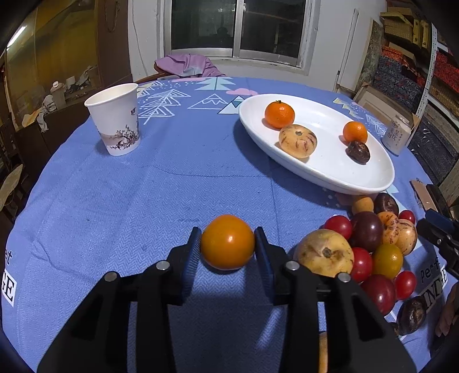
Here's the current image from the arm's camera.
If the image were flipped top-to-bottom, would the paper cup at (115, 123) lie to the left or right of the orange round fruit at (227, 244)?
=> left
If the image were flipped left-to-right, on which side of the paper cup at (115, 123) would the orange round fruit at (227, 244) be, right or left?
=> left
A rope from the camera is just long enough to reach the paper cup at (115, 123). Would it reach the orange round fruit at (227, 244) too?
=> yes
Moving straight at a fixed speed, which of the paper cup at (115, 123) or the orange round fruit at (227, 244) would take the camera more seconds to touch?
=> the paper cup
